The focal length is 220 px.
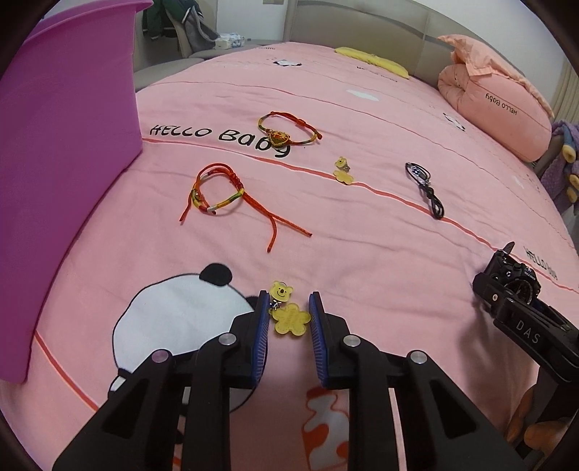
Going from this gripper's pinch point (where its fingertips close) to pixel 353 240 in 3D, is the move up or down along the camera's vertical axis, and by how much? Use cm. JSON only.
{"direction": "up", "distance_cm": 3.6}

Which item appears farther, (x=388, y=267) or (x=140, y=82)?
(x=140, y=82)

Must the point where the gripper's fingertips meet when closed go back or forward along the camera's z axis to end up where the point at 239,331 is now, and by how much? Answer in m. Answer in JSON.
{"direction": "back", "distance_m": 0.046}

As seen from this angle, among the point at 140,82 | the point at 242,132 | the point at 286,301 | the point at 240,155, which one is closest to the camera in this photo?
the point at 286,301

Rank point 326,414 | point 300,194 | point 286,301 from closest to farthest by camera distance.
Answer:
1. point 326,414
2. point 286,301
3. point 300,194

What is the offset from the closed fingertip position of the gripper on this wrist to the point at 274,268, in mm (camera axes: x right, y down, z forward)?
(-9, -19, 8)

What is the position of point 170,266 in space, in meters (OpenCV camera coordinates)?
(-0.078, 0.015, 0.128)

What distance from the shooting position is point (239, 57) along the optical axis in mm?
567

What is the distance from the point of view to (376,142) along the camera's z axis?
26.5 centimetres

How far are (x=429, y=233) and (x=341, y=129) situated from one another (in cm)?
18.3

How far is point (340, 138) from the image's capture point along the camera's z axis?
25.2cm

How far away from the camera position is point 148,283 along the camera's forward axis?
0.119m

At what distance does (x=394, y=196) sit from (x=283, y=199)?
0.369 ft

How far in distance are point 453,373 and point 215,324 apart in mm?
165

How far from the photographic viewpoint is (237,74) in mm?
399

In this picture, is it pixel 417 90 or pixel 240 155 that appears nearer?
pixel 240 155

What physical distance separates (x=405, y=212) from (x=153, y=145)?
0.934ft

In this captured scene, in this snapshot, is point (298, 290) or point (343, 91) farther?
point (343, 91)

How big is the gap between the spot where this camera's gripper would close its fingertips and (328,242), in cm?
5.1

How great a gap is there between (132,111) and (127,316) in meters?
0.197

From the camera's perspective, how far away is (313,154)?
0.220 metres

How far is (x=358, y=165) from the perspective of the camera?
0.724 feet

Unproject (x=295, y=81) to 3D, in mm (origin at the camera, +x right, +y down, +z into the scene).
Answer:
(12, -357, 398)

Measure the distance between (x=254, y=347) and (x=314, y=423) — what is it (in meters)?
0.062

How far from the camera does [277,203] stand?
0.563ft

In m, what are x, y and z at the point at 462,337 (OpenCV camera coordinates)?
(0.134, 0.073, 0.121)

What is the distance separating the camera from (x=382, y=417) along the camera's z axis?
41 millimetres
